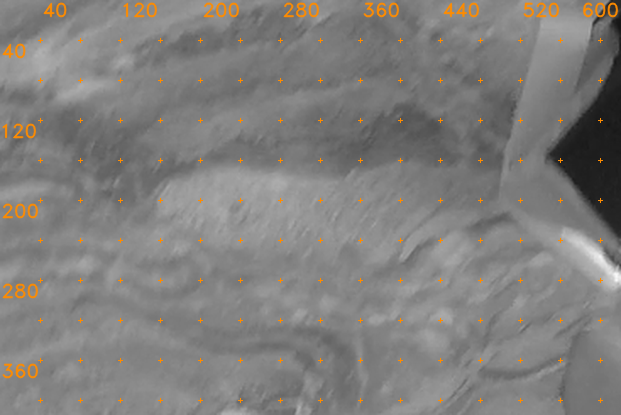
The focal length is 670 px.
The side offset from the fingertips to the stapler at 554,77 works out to 9.5 centimetres right.
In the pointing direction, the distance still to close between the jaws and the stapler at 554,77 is 12.8 centimetres.
